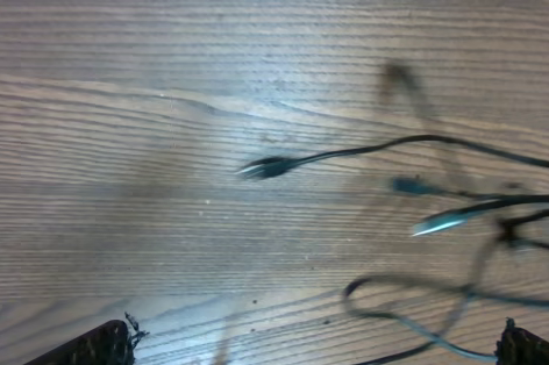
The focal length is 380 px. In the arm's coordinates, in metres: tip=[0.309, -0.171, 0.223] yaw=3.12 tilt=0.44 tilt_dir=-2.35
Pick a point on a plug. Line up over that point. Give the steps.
Plug: pixel (268, 167)
Where the gripper would land: (234, 212)
Offset right in the image ≈ 0.028 m
Offset up in the image ≈ 0.036 m
Image right, in the arm's axes = (cos(yaw), sin(yaw)) = (cos(3.12), sin(3.12)) = (-1.000, 0.022)
Image up, in the arm's axes = (-sin(yaw), cos(yaw)) = (-0.022, -1.000)
Move = offset right * image right + offset up * image up = 0.028 * (-1.000, 0.022) + 0.036 * (-0.022, -1.000) = (-0.029, -0.035) m
Target = tip + move = (0.309, -0.171) + (-0.029, -0.035) = (0.280, -0.206) m
Length of the move = sqrt((-0.029)^2 + (-0.035)^2) = 0.045 m
Lined up before moving (within 0.02 m)? 0.045 >= 0.02, so no
